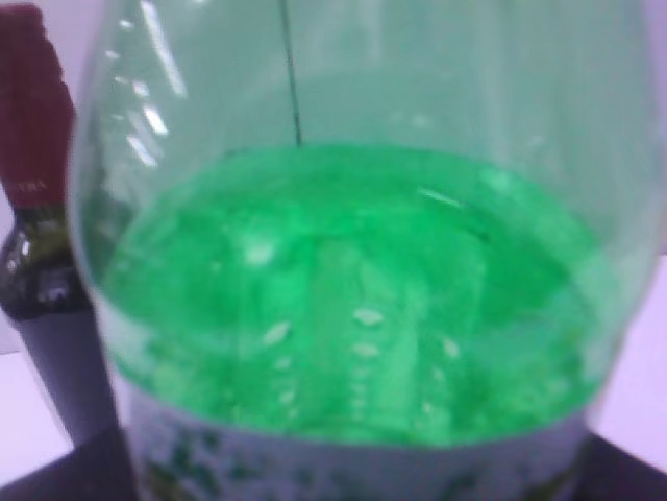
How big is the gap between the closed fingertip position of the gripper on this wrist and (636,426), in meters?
0.20

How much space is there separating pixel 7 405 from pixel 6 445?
32 millimetres

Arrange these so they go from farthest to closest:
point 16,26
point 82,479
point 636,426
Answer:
1. point 636,426
2. point 16,26
3. point 82,479

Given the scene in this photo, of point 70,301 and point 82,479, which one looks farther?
point 70,301

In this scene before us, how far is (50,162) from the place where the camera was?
0.577ft

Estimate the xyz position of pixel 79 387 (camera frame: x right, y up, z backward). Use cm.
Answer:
(-8.9, -5.2, -17.8)

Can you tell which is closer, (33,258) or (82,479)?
(82,479)

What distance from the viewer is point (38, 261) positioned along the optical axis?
16.9 cm

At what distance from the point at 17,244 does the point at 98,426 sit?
70 mm

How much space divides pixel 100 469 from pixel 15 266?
127 mm

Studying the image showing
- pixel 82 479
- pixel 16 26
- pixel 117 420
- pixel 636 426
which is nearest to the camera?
pixel 82 479

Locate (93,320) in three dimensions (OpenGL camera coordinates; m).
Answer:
(-0.081, -0.029, -0.172)

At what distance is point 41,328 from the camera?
0.16 metres

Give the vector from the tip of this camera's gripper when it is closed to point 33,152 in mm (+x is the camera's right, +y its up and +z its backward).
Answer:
(-103, 60, -51)

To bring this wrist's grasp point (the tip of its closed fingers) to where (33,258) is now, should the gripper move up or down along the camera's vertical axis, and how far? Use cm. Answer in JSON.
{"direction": "up", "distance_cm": 2.5}

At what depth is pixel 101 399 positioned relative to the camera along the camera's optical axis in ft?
0.60

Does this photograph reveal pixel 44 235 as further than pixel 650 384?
No

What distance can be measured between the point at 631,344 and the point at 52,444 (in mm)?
322

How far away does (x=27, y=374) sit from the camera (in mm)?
313

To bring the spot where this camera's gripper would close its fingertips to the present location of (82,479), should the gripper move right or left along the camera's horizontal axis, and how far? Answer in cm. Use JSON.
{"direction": "left", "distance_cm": 3.4}

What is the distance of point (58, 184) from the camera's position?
0.18 meters

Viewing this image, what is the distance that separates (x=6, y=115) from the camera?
0.540 feet

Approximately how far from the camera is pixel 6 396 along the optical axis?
296mm

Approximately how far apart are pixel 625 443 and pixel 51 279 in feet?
0.83

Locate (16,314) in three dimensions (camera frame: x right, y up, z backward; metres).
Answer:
(-0.100, -0.025, -0.161)

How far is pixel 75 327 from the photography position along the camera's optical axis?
169 millimetres

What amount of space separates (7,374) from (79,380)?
18.0 centimetres
